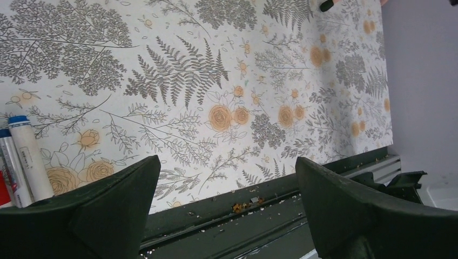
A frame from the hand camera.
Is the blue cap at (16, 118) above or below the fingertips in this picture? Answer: above
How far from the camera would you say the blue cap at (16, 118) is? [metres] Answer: 0.21 m
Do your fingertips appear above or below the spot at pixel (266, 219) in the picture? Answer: above
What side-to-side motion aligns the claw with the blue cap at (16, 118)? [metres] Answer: 0.19 m left
